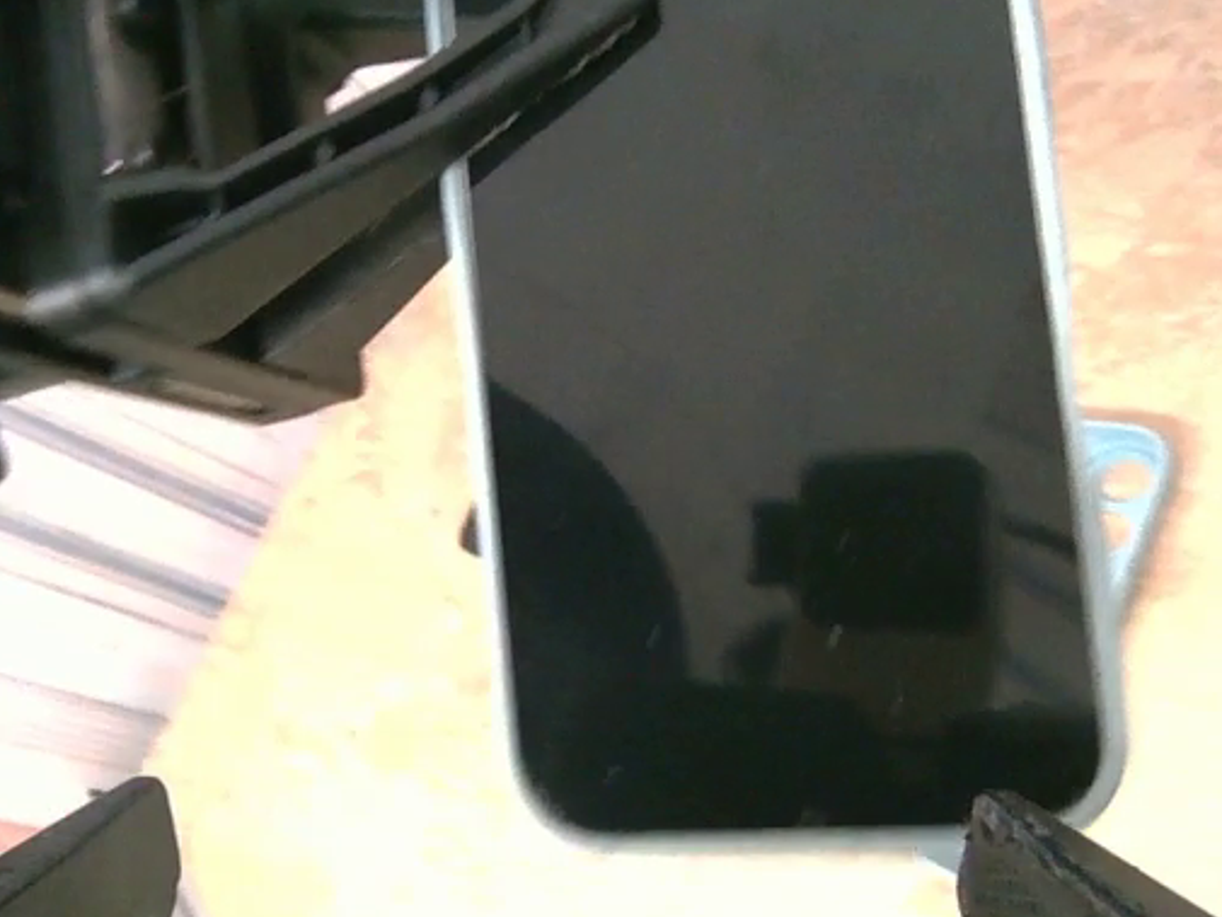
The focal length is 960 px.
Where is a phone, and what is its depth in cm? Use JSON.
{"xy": [792, 528], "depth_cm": 11.5}
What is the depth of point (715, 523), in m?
0.117
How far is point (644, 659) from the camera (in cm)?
11.9
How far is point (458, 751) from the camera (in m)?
0.469
